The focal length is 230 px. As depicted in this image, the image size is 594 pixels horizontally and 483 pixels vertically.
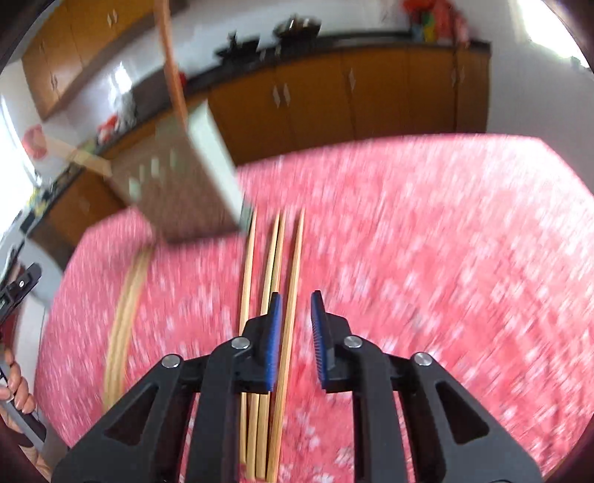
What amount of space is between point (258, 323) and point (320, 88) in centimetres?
130.7

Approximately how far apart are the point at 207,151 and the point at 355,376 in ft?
0.678

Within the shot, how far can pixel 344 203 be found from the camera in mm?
257

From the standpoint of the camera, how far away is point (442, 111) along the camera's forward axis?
1.116 metres

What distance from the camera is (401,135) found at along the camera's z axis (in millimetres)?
1280

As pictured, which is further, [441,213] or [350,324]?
[441,213]

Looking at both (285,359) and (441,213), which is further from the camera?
(441,213)

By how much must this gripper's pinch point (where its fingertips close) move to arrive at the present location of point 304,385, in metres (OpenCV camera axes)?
(0.005, 0.068, 0.014)

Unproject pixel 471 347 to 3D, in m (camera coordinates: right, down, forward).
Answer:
(0.133, 0.080, 0.122)

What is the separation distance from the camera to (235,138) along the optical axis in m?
1.241

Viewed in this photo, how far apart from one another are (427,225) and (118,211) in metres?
2.032

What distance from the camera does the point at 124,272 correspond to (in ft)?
0.913

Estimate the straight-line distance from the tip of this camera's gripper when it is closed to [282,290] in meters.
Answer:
0.073

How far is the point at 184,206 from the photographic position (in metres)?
0.229

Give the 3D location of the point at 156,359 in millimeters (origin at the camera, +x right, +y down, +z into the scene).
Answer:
(-141, 119, 177)

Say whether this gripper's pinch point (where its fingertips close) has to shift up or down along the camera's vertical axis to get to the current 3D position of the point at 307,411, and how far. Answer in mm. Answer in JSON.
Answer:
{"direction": "down", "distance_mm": 83}

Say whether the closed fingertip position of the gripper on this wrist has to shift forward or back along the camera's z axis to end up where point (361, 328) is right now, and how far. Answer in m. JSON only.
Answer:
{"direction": "forward", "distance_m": 0.033}

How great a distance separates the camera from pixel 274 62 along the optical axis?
92.8 centimetres

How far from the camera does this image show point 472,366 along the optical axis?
112mm

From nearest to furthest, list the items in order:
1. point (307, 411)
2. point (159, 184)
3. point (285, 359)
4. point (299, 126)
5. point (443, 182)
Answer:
point (307, 411) → point (285, 359) → point (159, 184) → point (443, 182) → point (299, 126)

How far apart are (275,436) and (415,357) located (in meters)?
0.124

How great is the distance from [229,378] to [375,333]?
0.129 m

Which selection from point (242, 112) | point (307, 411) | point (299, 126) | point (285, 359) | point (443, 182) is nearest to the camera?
point (307, 411)

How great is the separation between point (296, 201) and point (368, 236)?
0.343ft

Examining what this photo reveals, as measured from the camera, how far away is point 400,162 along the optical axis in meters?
0.289

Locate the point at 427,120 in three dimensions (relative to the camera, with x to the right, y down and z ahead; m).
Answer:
(0.870, -0.800, 1.181)
